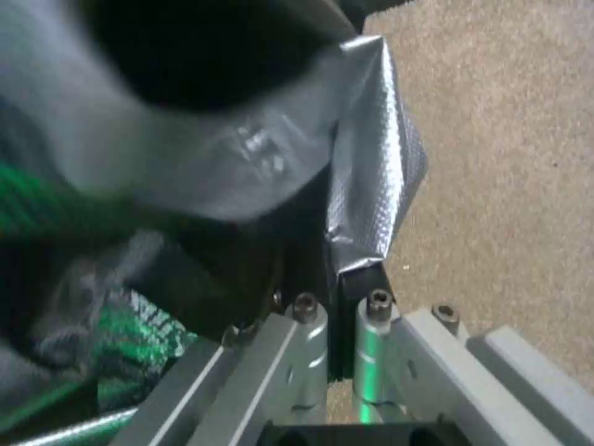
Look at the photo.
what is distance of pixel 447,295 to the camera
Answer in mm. 302 mm.
